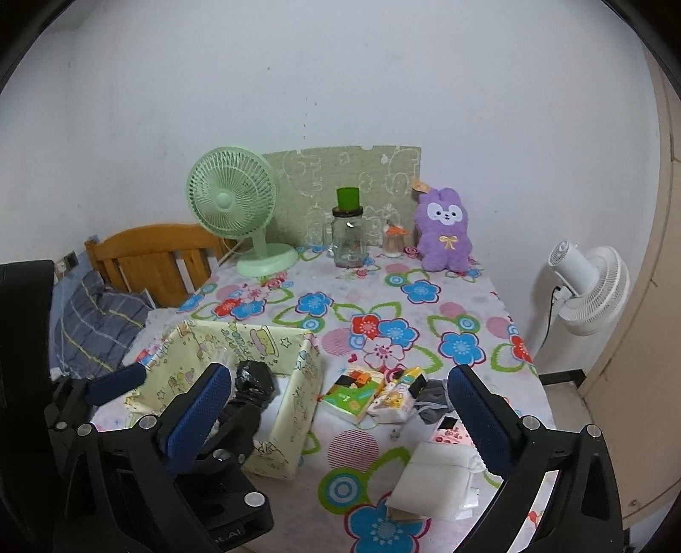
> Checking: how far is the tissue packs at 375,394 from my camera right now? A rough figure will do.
About 30 cm
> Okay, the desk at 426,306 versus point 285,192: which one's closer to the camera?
The desk at 426,306
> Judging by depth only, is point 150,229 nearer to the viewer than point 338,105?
No
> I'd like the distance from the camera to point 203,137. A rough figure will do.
About 62 cm
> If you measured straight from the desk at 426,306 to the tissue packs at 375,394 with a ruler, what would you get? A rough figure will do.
About 24 cm
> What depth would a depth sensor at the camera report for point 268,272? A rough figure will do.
About 63 cm
